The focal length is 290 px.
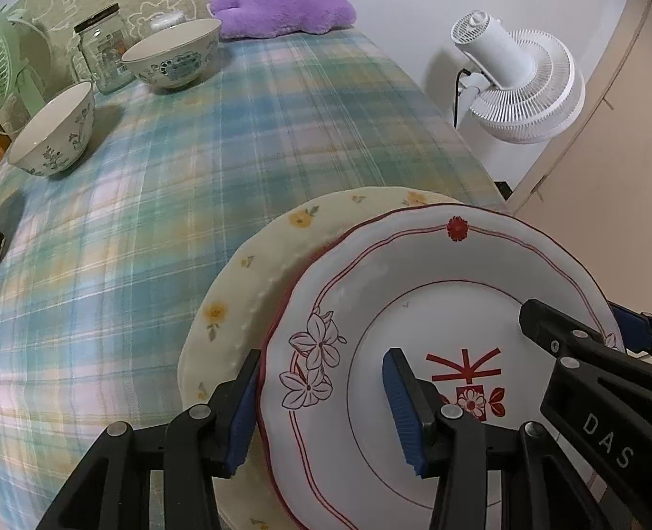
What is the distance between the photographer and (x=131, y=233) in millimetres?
185

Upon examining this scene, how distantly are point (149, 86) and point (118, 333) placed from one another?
1.102 feet

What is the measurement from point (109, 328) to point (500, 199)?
31.7 cm

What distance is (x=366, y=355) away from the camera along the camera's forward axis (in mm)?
121

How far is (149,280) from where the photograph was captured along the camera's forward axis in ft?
0.558

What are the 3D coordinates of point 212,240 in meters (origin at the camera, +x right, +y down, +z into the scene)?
(-0.076, -0.017, 0.185)

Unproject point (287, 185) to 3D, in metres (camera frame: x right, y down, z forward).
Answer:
(-0.028, -0.058, 0.206)

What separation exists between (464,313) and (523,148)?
3.594 feet

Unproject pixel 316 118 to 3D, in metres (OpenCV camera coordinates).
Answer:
(-0.009, -0.135, 0.244)

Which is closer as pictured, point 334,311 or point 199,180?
point 334,311

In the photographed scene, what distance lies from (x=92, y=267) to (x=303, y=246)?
0.172m

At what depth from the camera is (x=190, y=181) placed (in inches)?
8.17

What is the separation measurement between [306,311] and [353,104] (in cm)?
23.3

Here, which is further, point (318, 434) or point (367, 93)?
point (367, 93)

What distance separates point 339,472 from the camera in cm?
8.3

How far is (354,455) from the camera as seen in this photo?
9.3 centimetres

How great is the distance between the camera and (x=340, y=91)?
0.269m

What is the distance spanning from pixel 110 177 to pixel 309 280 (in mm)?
236

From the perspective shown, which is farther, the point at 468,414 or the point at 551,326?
the point at 551,326

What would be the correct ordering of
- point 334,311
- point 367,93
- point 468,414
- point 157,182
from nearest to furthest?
point 468,414 < point 334,311 < point 157,182 < point 367,93

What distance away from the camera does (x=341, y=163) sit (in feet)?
0.716

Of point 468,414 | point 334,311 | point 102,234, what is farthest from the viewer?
point 102,234

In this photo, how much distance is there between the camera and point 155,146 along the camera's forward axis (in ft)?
0.748
